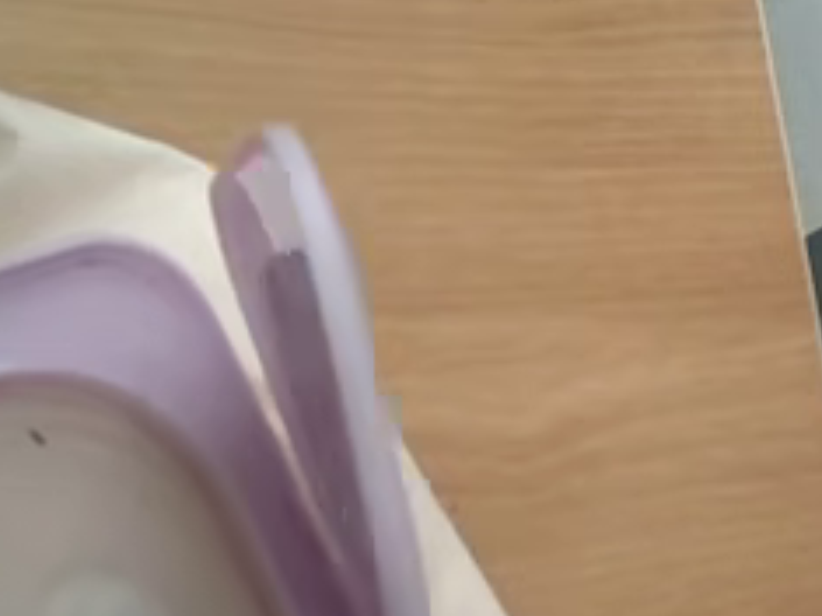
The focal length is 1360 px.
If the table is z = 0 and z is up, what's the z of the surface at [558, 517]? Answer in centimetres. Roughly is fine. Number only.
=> 0
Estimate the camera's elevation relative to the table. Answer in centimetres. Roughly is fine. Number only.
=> 23
